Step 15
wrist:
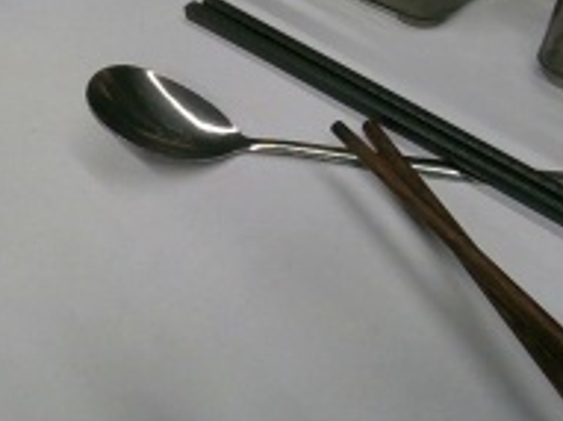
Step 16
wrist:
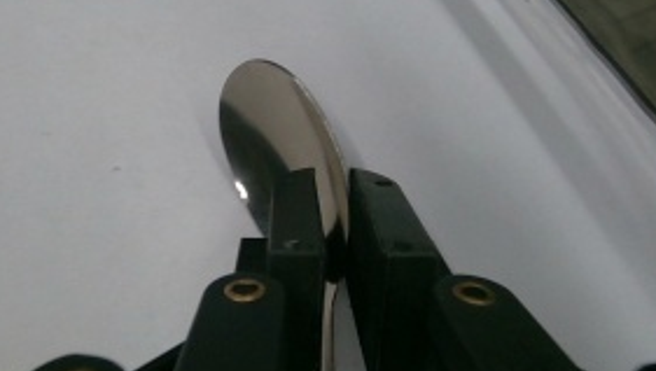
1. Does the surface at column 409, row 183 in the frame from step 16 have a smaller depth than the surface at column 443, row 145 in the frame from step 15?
Yes.
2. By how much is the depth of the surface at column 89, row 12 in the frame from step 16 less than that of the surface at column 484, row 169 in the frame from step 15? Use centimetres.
5.3
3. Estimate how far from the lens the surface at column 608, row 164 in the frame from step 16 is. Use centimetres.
13.4
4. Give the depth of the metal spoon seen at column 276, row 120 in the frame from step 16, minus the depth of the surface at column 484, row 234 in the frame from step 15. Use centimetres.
-7.5
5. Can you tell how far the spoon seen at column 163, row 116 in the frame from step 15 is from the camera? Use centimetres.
20.0
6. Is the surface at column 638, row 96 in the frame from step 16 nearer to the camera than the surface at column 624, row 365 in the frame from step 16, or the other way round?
surface at column 624, row 365 in the frame from step 16
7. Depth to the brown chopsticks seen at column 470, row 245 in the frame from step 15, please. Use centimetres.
17.9
